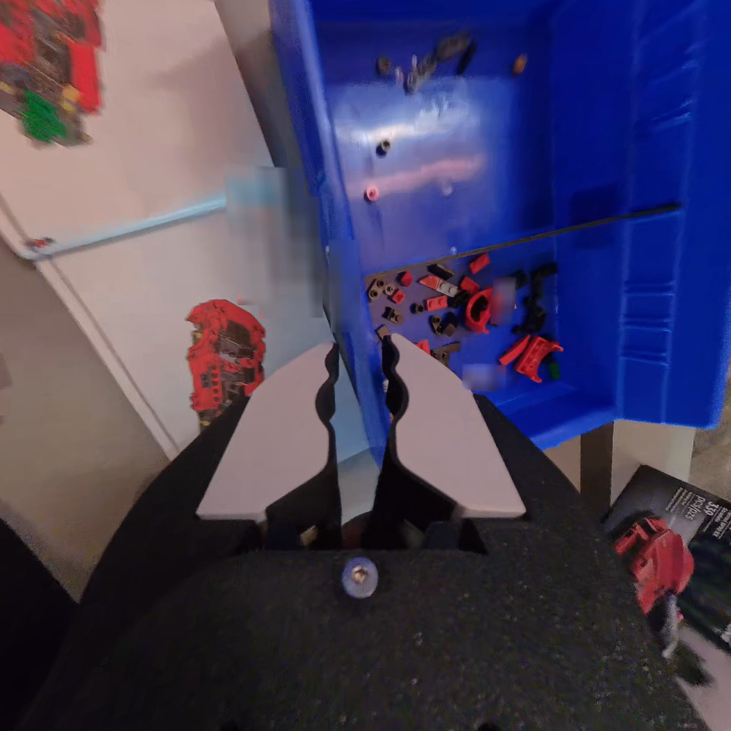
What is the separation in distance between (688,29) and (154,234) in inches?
11.16

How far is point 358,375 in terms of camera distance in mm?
134

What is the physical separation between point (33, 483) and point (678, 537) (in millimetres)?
539

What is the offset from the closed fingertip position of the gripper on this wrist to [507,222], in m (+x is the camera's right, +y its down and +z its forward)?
(0.106, -0.097, 0.084)

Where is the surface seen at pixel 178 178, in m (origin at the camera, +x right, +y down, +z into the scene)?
(-0.097, -0.097, 0.159)

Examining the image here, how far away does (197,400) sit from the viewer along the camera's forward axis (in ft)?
0.630

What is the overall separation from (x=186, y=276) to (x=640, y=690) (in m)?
0.214

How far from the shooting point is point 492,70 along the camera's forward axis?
19.8 cm

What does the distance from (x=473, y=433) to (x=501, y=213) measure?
0.206 m

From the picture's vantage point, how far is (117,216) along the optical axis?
157 mm

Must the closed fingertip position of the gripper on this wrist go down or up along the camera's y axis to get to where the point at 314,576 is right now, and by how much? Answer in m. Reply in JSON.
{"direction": "down", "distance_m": 0.044}

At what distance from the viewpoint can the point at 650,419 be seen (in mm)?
216

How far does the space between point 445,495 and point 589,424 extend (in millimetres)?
227

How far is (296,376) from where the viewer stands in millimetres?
102

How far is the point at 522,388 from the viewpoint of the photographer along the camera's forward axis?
0.877 ft

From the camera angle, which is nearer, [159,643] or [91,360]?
[159,643]

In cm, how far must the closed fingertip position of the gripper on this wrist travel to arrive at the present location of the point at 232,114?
14.0

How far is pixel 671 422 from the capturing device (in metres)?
0.205

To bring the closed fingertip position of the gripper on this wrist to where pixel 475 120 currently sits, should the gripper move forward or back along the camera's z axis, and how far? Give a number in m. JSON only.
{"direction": "forward", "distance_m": 0.059}

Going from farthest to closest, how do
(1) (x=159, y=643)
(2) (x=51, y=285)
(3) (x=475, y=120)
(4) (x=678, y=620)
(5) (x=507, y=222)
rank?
(4) (x=678, y=620)
(5) (x=507, y=222)
(3) (x=475, y=120)
(2) (x=51, y=285)
(1) (x=159, y=643)

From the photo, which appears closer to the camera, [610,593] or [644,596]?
[610,593]

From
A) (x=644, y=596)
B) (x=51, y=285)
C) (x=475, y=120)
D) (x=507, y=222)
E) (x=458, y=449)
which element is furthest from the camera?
(x=644, y=596)

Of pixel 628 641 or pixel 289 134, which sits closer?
pixel 628 641

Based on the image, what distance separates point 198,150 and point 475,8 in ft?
0.587

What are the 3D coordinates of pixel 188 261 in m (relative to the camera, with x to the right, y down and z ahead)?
(-0.100, -0.058, 0.173)

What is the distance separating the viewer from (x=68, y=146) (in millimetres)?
142

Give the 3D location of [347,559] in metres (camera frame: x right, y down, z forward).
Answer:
(-0.003, 0.033, 0.052)
